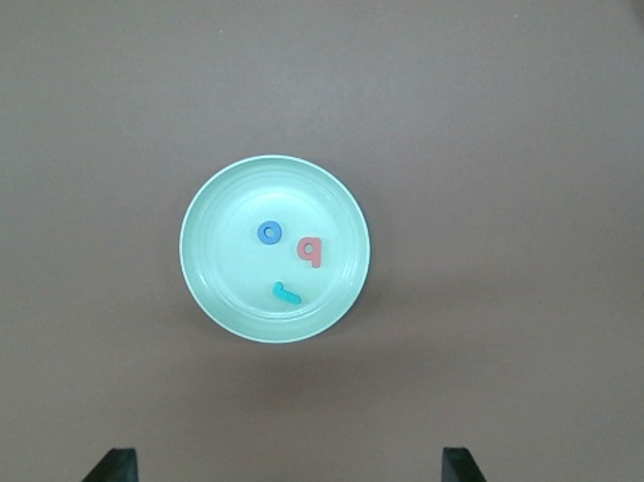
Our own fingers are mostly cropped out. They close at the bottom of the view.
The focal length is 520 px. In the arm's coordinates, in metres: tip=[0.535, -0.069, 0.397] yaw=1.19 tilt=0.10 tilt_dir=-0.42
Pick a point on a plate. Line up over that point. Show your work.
Plate: at (274, 242)
Where the gripper would land: (315, 253)
Gap right in the picture ≈ -0.044 m
Gap up in the picture ≈ 0.013 m
Picture right, in the arm's axes = (cos(yaw), sin(yaw)) = (cos(1.19), sin(1.19)) = (0.372, 0.928)
Picture up, in the arm's axes = (-sin(yaw), cos(yaw)) = (-0.928, 0.372)
Move = gap right × picture right + gap up × picture up = -0.044 × (0.372, 0.928) + 0.013 × (-0.928, 0.372) = (-0.028, -0.036) m
Target = tip + move = (0.535, -0.069) + (-0.028, -0.036) = (0.507, -0.105) m
Length of the move = √((-0.028)² + (-0.036)²) = 0.046 m
Lined up to begin with (within 0.02 m)? 0.046 ≥ 0.02, so no
